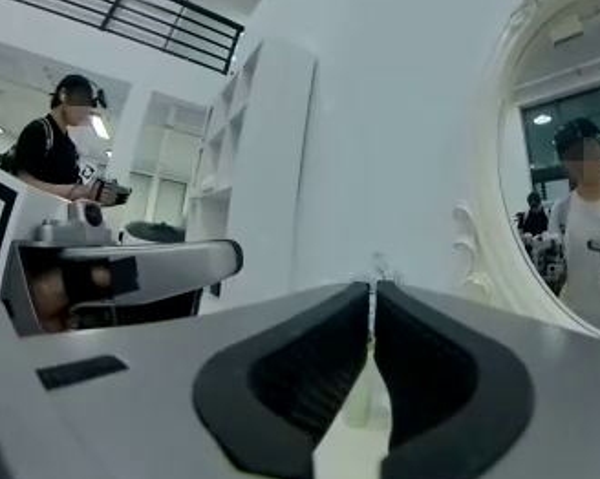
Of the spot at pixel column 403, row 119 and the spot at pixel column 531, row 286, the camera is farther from the spot at pixel column 403, row 119.
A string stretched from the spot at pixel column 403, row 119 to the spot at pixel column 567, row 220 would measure 41.8 cm.
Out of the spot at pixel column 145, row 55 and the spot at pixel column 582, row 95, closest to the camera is the spot at pixel column 582, row 95.
